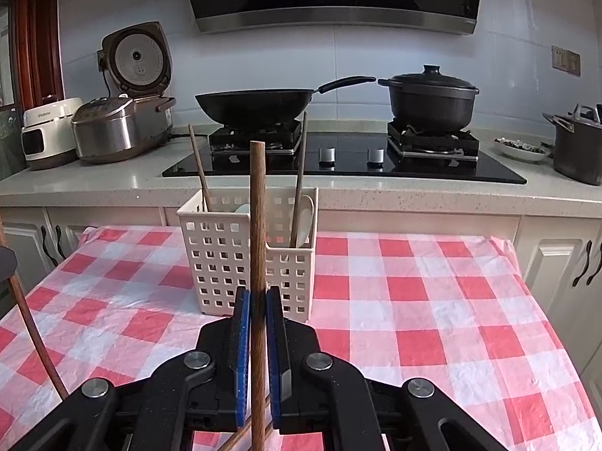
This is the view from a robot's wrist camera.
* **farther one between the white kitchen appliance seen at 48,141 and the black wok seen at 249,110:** white kitchen appliance
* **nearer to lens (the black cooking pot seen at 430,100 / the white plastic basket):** white plastic basket
